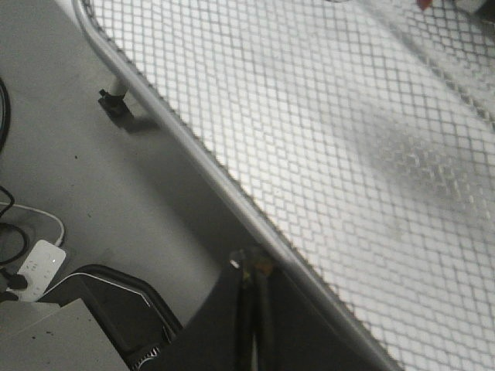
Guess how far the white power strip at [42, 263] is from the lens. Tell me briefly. The range from the camera to the white power strip at [42, 263] is 89.0 cm.
